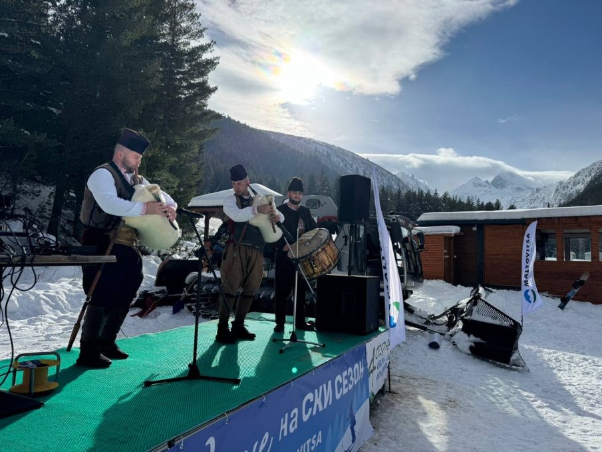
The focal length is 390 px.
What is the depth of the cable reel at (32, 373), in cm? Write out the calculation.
Edges: (12, 372), (59, 372)
True size ≈ 31.5 cm
Size in the image = 59 − 12 = 47 px
Distance = focal length × true size ÷ size in the image = 390 × 31.5 ÷ 47 = 261.4 cm
